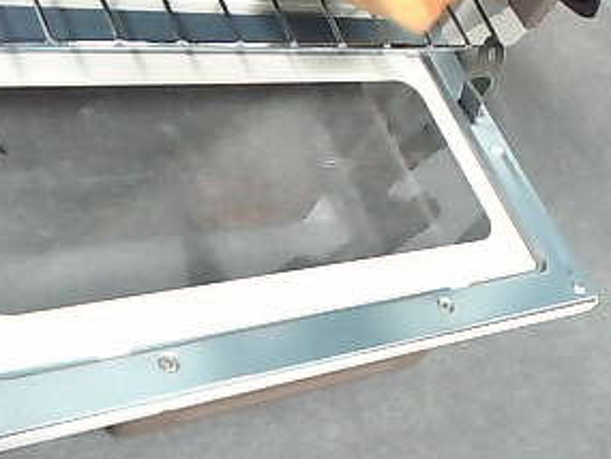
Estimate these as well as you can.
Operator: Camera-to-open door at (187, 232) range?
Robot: 39.3 centimeters
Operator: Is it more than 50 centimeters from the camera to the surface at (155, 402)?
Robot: No
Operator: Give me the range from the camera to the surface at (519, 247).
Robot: 42.0 centimeters
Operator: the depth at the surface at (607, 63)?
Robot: 62.9 centimeters
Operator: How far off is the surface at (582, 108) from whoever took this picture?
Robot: 58.6 centimeters
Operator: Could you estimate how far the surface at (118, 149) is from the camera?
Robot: 40.1 centimeters
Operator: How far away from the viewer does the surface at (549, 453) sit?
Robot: 41.8 centimeters
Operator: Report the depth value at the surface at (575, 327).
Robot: 47.4 centimeters
